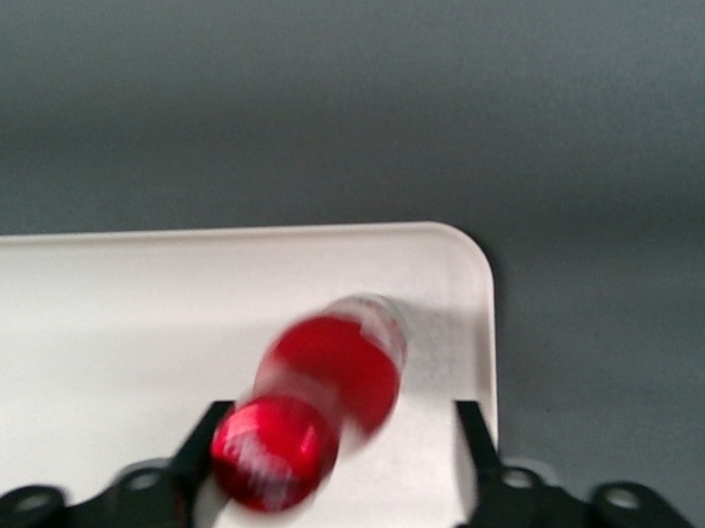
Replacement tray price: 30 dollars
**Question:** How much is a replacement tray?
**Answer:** A replacement tray costs 30 dollars.

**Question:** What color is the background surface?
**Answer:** Dark grey

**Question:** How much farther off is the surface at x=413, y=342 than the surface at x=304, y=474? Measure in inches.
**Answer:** 7.0 in.

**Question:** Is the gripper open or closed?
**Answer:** It's open.

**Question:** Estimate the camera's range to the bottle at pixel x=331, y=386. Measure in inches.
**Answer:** 6.3 in.

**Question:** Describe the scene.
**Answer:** A shiny red object with a clear, rounded end lies in the corner of a white tray, slightly blurred. The tray rests on a dark grey surface. Two black gripper fingers reach in from the bottom of the view.

